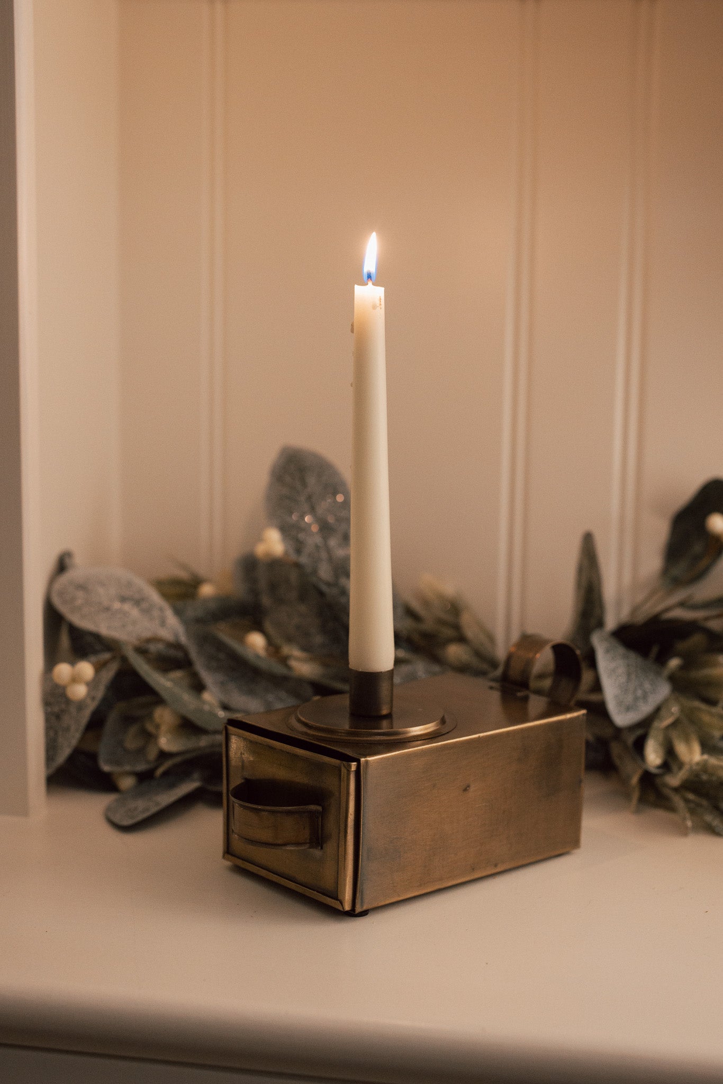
In terms of distance from the camera, does the sage green leaf near 313,521 exceed the lit white taper candle near 369,487? (Y/N)
Answer: Y
Next, the distance between the circular brass plate near 368,728 and the lit white taper candle near 369,487. Measure in metres.
Answer: Roughly 0.109 m.
I need to know: is the circular brass plate near 368,728 over 0.3 m from the camera? (Y/N)
Answer: Y
camera to point 707,669 distance pls
Measure in metres.
Answer: Estimated at 0.792 m.
How far off is the brass drawer near 290,814 from the brass ring near 529,659, in metres?
Answer: approx 0.167 m
Range to the brass ring near 529,659, in metres?
Answer: Looks like 0.708 m.
